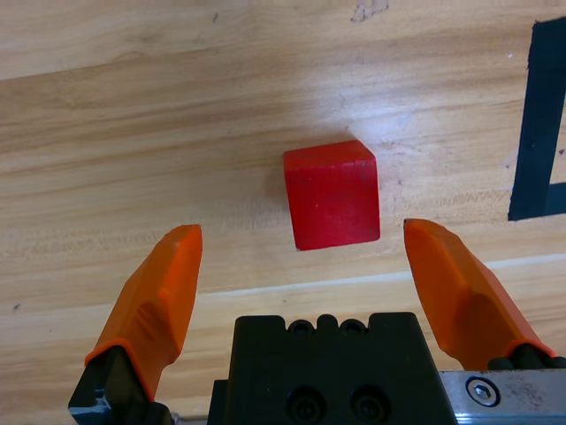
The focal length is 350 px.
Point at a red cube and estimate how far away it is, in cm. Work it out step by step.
Location: (331, 179)
Endpoints: (288, 201), (377, 188)
Apparent size = sqrt((377 - 288)^2 + (201 - 188)^2) = 90 px
True size ≈ 3.9 cm
Depth = focal length * true size / apparent size = 350 * 3.9 / 90 = 15.2 cm
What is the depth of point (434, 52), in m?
0.17
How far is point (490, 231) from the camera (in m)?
0.21
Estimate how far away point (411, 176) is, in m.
0.19
